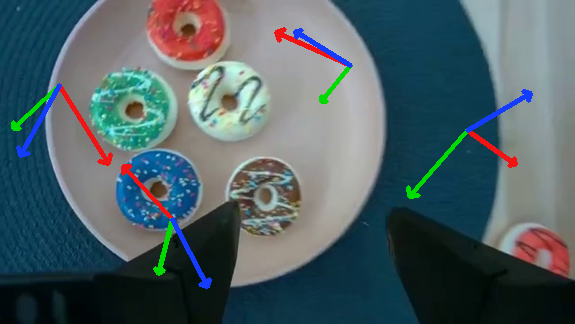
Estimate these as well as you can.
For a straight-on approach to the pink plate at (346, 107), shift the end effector 3 centimeters right and 3 centimeters up.
